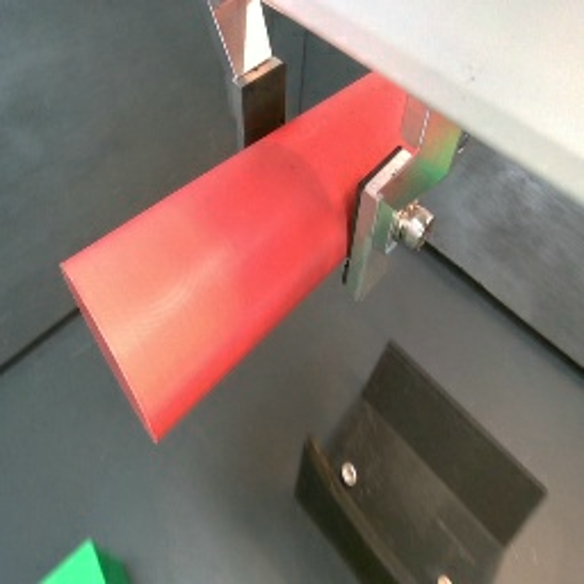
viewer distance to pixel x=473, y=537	23.5 centimeters.
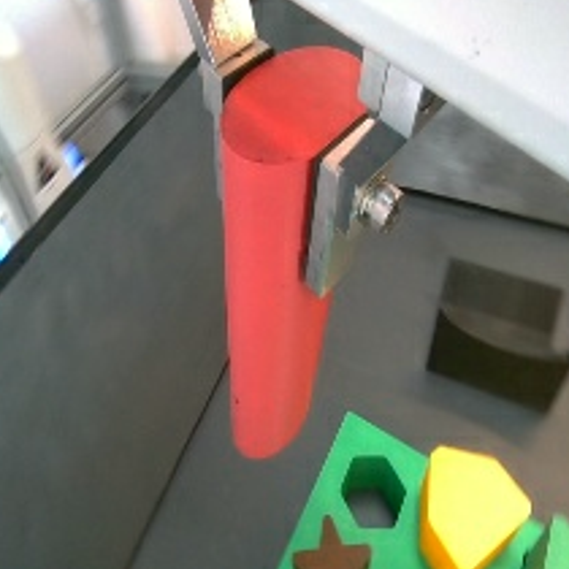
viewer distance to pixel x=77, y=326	39.0 centimeters.
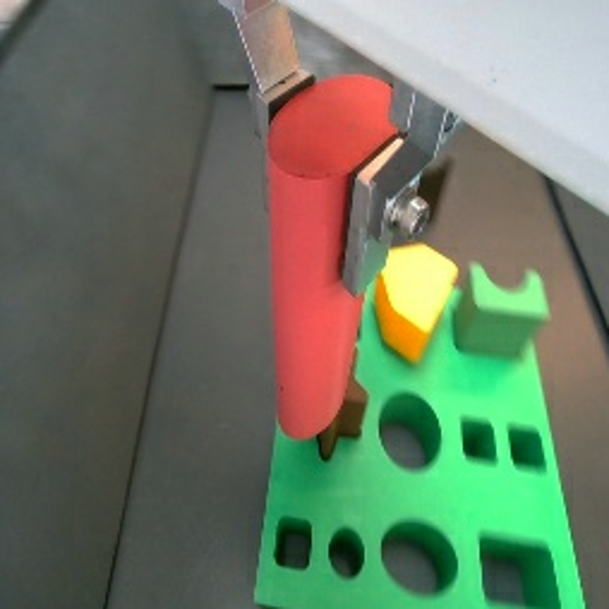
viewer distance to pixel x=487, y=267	45.8 centimeters.
